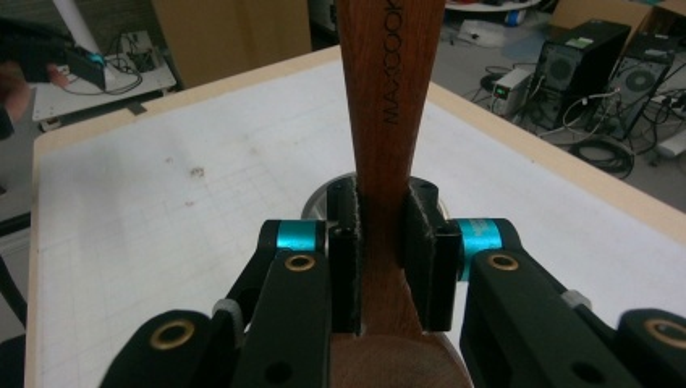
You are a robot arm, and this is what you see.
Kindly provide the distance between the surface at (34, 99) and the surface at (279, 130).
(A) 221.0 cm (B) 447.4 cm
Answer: A
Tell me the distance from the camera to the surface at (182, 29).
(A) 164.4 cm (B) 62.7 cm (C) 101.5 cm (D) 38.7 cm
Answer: A
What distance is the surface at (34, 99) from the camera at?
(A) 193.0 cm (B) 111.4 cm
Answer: A
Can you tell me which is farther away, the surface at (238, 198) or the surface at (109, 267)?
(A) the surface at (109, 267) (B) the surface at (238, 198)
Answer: B
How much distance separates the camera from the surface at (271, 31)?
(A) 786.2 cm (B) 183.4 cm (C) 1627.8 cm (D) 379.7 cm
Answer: B
